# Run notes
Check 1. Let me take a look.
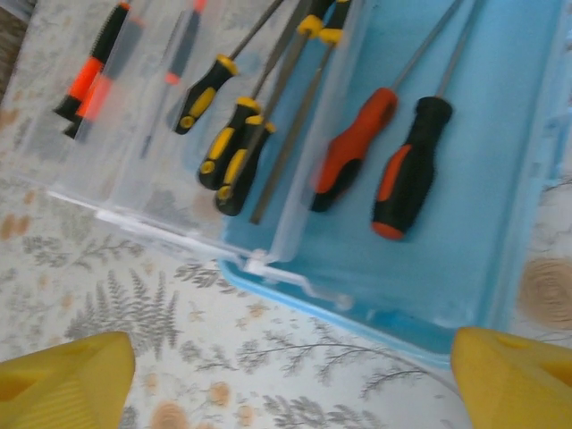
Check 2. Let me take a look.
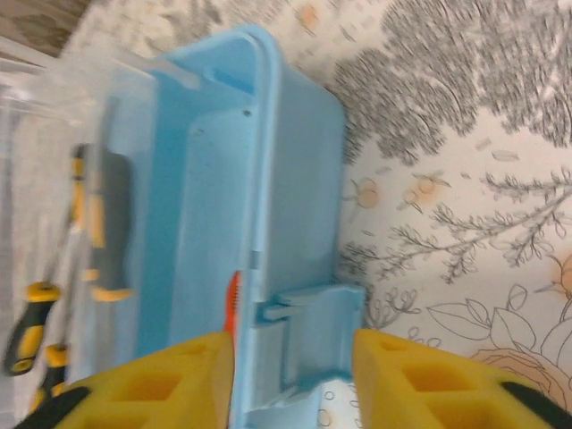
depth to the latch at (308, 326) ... 0.15 meters.
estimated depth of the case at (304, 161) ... 0.15 meters.
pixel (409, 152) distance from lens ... 0.17 meters.
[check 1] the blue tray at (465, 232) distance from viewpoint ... 0.22 meters.
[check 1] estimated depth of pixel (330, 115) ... 0.18 meters.
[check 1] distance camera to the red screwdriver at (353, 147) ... 0.24 meters.
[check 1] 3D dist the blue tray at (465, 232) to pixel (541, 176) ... 0.05 meters.
